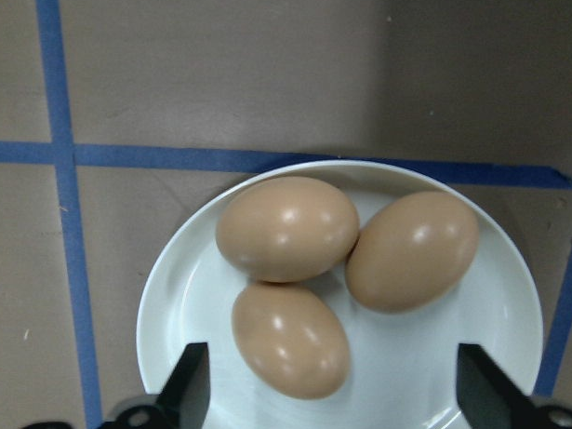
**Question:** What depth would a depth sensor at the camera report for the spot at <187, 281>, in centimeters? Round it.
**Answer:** roughly 20 cm

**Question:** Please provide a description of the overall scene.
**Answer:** Three brown, egg-shaped objects rest on a round white plate. The plate sits on a grey-brown surface marked with strips of blue tape. Dark gripper fingers are visible at the lower edge of the view.

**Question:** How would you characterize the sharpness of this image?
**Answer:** Somewhat soft and slightly blurry.

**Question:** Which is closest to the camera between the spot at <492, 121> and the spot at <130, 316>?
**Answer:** the spot at <492, 121>

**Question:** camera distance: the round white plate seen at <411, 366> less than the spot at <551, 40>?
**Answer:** no

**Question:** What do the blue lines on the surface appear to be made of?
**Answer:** Adhesive tape.

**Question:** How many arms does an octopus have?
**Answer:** An octopus has eight arms.

